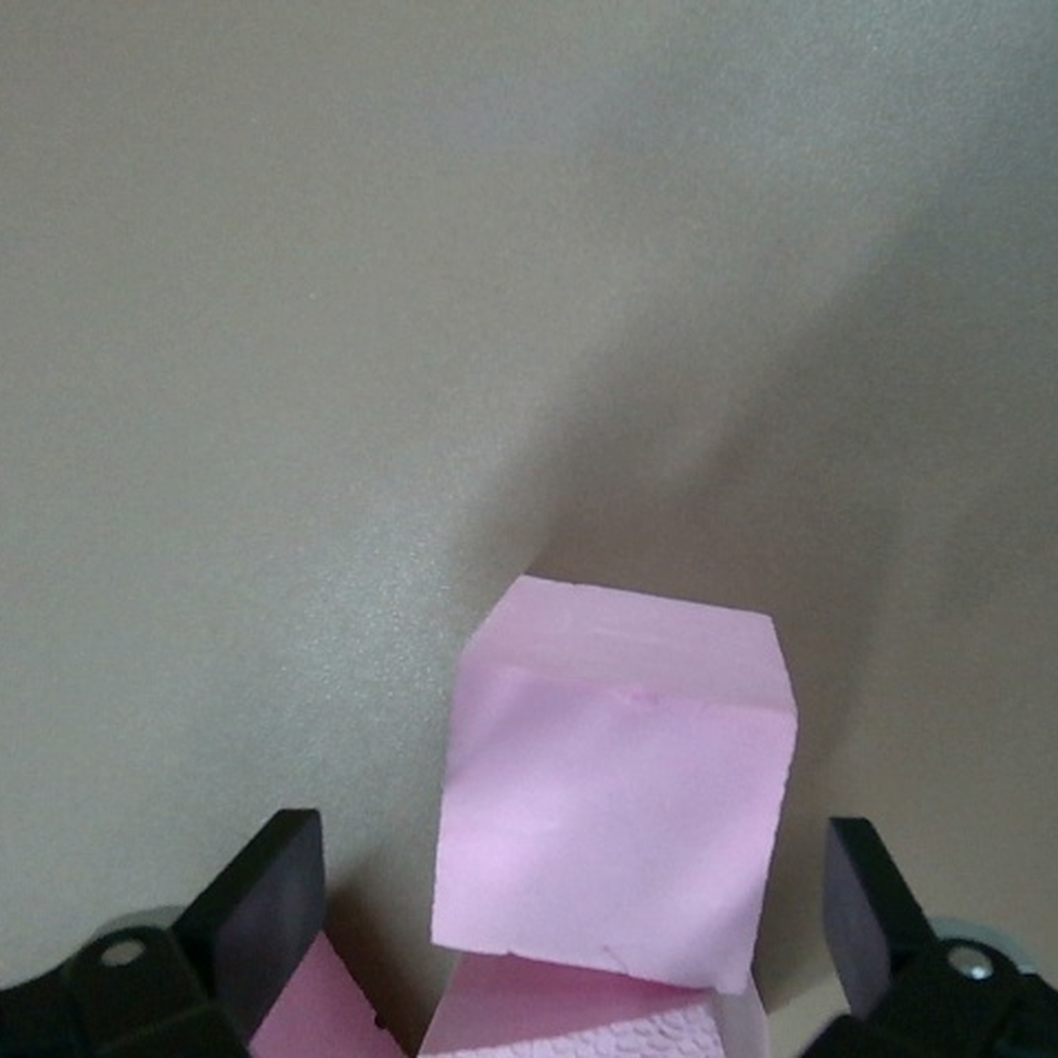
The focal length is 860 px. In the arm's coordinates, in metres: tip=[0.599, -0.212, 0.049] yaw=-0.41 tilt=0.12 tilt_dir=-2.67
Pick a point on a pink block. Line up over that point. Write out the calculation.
Pink block: pixel (611, 805)
Spot straight below the gripper: (574, 861)
Offset right in the picture ~ 0.007 m
Offset up in the picture ~ 0.013 m
Picture right, in the arm's axes = (cos(yaw), sin(yaw)) = (cos(-0.41), sin(-0.41)) = (0.917, -0.399)
Picture up, in the arm's axes = (-sin(yaw), cos(yaw)) = (0.399, 0.917)
Move = offset right * picture right + offset up * picture up = 0.007 * (0.917, -0.399) + 0.013 * (0.399, 0.917) = (0.012, 0.009) m
New position = tip + move = (0.599, -0.212) + (0.012, 0.009) = (0.611, -0.203) m
Length of the move = sqrt(0.012**2 + 0.009**2) = 0.015 m
Lined up before the move (within 0.02 m)? 0.015 < 0.02, so yes
